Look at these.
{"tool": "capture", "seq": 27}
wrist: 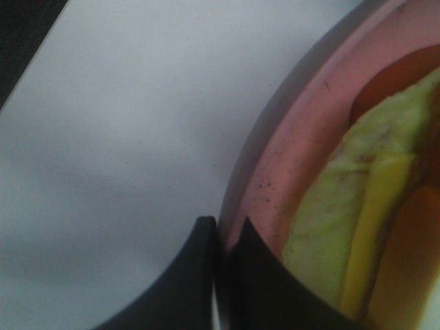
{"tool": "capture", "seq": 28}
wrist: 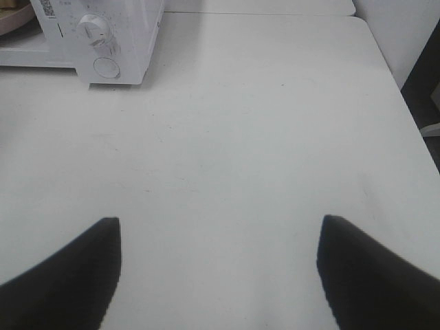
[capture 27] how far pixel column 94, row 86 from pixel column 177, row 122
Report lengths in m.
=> 0.053 metres
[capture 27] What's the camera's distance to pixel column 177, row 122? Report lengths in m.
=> 0.217 metres
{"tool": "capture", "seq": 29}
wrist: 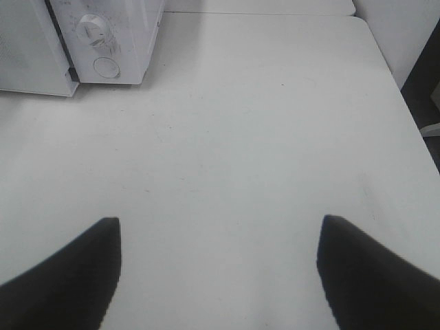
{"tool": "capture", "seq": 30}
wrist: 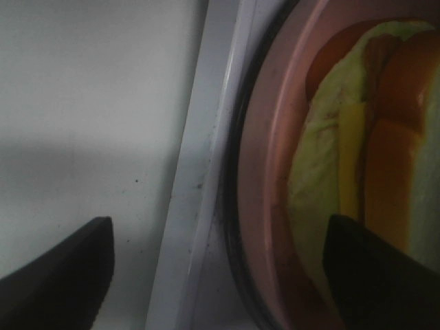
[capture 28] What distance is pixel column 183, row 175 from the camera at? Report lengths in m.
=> 0.431 metres
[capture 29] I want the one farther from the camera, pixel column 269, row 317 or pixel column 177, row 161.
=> pixel column 177, row 161
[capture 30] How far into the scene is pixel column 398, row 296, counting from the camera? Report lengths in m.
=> 0.078 metres
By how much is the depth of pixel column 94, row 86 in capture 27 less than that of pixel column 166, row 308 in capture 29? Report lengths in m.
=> 0.135 metres
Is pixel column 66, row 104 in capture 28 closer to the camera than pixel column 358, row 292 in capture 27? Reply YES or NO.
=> NO
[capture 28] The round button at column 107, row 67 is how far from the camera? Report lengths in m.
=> 0.499 metres
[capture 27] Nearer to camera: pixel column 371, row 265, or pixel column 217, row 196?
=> pixel column 371, row 265
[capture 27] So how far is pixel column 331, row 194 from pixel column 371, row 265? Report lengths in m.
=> 0.028 metres
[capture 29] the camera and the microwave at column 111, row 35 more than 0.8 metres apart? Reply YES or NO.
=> NO
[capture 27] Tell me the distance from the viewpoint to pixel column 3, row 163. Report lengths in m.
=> 0.190 metres
